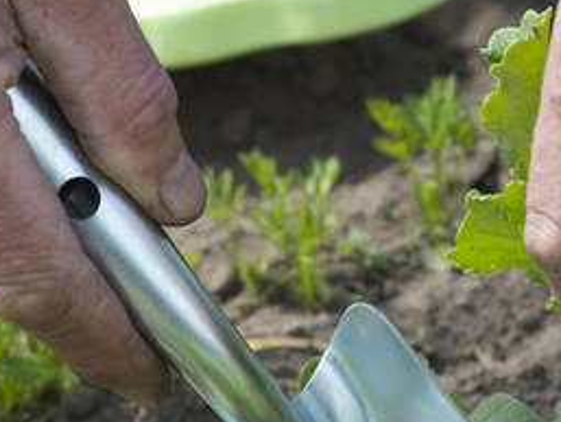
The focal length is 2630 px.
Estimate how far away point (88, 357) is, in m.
0.678
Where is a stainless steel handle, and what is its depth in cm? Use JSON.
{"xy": [188, 318], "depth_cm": 65.7}
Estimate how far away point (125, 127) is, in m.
0.664
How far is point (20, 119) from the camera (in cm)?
65.6
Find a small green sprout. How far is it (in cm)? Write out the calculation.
Location: (428, 149)
Endpoints: (420, 95), (446, 241)
Size in pixels = √((446 - 420)² + (241 - 95)²) = 148 px
True size ≈ 5.4 cm
Distance from the camera = focal length · true size / size in pixels = 2630 · 5.4 / 148 = 96.0 cm
